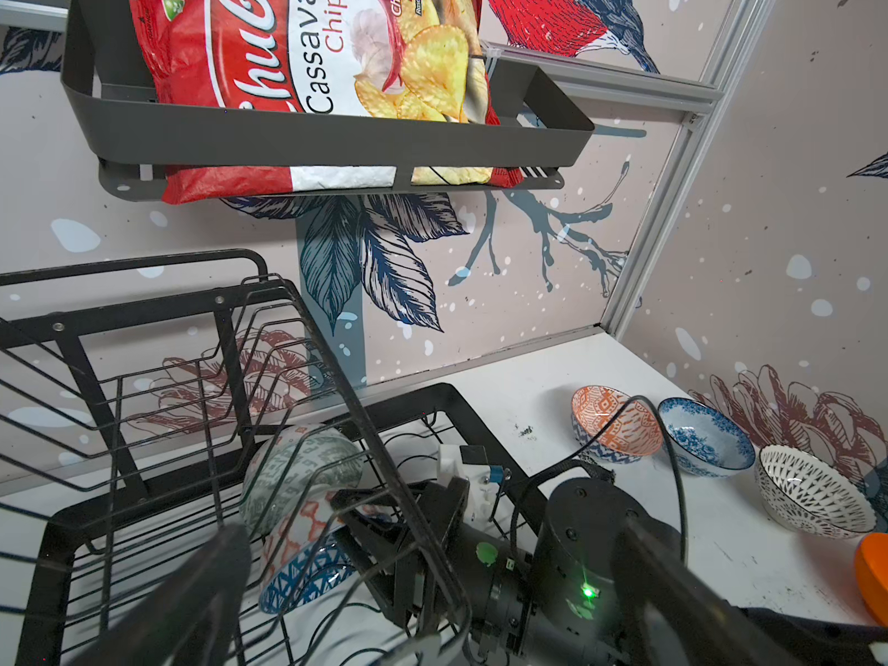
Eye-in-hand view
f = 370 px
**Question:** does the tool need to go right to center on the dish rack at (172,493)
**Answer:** nope

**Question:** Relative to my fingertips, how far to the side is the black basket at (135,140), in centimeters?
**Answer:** From here, 16.1 centimeters to the left.

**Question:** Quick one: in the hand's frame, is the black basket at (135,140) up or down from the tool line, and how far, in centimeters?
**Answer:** It's 8.0 centimeters up.

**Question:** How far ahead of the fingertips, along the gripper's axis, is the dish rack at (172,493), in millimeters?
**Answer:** About 200 millimeters.

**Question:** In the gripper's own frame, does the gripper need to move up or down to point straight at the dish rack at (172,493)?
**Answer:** Go down.

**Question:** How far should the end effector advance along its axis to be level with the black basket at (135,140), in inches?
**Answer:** About 6.8 inches, forward only.

